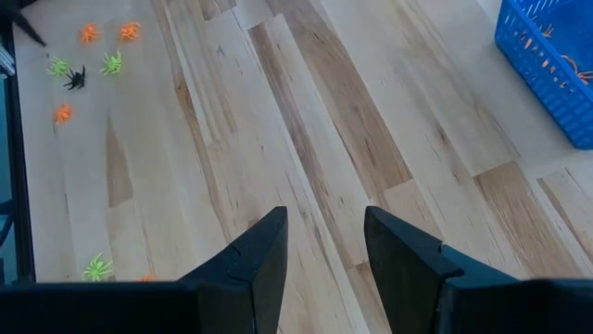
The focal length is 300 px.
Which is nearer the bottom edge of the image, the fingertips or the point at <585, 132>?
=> the fingertips
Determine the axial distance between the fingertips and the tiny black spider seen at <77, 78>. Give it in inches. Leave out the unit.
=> 11.9
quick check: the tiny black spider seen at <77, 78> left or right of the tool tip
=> left
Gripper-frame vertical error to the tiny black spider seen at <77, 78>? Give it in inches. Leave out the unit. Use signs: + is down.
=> -1.1
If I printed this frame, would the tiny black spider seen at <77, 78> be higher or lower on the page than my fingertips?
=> higher
